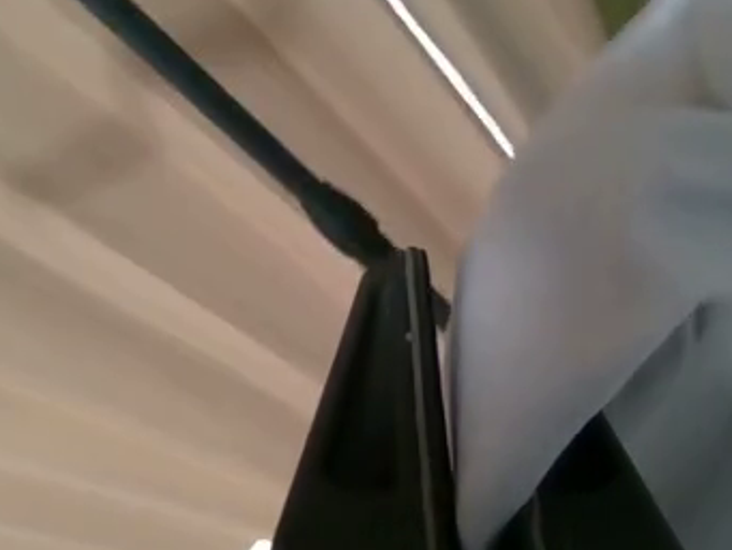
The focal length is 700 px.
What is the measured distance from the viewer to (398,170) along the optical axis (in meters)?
0.736

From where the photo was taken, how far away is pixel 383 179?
741 mm

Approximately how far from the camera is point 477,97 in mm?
701

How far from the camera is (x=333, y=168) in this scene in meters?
0.716
